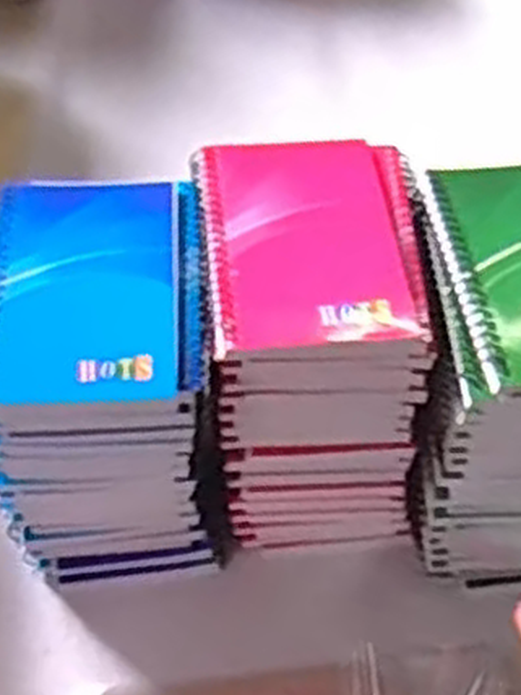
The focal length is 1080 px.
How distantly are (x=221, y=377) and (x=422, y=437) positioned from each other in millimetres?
101

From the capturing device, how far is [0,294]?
17.76 inches

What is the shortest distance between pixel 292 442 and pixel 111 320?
0.344ft

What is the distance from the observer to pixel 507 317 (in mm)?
434

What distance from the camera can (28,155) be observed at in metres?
0.754

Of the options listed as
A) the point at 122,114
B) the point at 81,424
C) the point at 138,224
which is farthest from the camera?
the point at 122,114

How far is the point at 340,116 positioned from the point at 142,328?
1.362 ft

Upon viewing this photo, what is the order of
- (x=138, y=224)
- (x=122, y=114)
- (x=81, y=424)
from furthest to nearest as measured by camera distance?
(x=122, y=114) > (x=138, y=224) > (x=81, y=424)

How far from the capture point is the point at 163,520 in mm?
511

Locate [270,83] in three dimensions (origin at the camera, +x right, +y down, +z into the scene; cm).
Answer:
(0.7, -20.0, 82.0)

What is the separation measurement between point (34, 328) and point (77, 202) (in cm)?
7.9

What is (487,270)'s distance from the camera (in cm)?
45.1

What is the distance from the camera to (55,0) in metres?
0.845

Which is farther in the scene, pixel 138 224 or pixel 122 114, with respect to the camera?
pixel 122 114

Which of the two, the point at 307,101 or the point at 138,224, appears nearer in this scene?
the point at 138,224

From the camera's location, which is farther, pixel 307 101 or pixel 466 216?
pixel 307 101

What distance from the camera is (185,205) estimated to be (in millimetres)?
494

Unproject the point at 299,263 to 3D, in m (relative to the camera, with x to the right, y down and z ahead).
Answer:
(0.017, -0.036, 0.459)

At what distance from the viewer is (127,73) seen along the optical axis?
80.9 centimetres

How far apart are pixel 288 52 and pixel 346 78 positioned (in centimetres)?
5.2

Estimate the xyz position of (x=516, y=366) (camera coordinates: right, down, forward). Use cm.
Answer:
(10.0, 0.7, 42.0)

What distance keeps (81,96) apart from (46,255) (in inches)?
13.83

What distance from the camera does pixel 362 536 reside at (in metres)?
0.550
